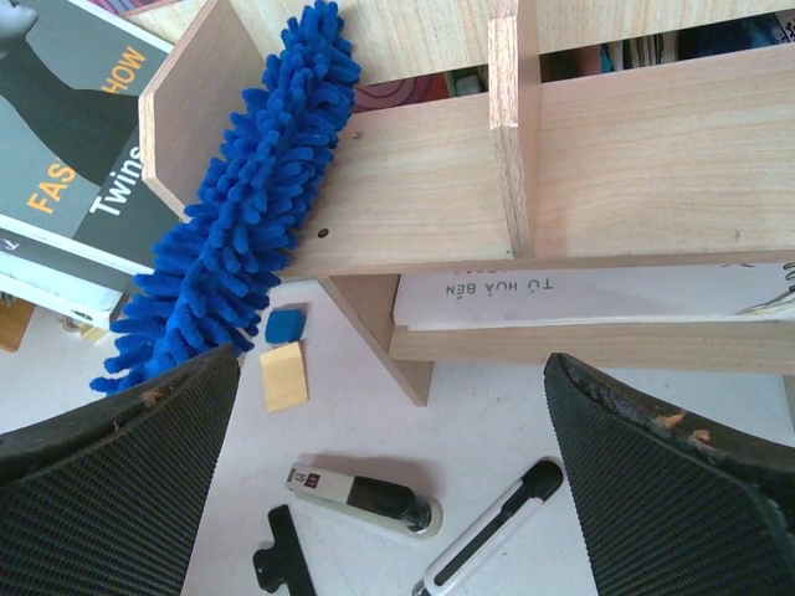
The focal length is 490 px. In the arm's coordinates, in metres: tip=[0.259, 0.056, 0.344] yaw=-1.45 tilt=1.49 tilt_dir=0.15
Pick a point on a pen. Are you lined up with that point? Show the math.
Pen: at (512, 509)
Going straight down, the gripper lands at: (523, 542)
Offset right in the picture: about -0.005 m
Offset up in the picture: about 0.024 m
Picture right, in the arm's axes = (cos(yaw), sin(yaw)) = (cos(-1.45), sin(-1.45)) = (0.121, -0.993)
Picture up, in the arm's axes = (-sin(yaw), cos(yaw)) = (0.993, 0.121)
Move = offset right * picture right + offset up * picture up = -0.005 * (0.121, -0.993) + 0.024 * (0.993, 0.121) = (0.023, 0.008) m
Target = tip + move = (0.259, 0.056) + (0.023, 0.008) = (0.282, 0.064) m
Distance to move = sqrt(0.023^2 + 0.008^2) = 0.024 m
Lined up (within 0.02 m)? 0.024 >= 0.02, so no
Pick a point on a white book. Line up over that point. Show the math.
White book: at (78, 298)
Going straight down, the gripper lands at: (523, 542)
Offset right in the picture: about -0.227 m
Offset up in the picture: about 0.105 m
Picture right, in the arm's axes = (cos(yaw), sin(yaw)) = (cos(-1.45), sin(-1.45)) = (0.121, -0.993)
Picture up, in the arm's axes = (-sin(yaw), cos(yaw)) = (0.993, 0.121)
Move = offset right * picture right + offset up * picture up = -0.227 * (0.121, -0.993) + 0.105 * (0.993, 0.121) = (0.077, 0.238) m
Target = tip + move = (0.259, 0.056) + (0.077, 0.238) = (0.336, 0.294) m
Distance to move = sqrt(0.077^2 + 0.238^2) = 0.250 m
Lined up already (within 0.02 m)? 0.250 >= 0.02, so no
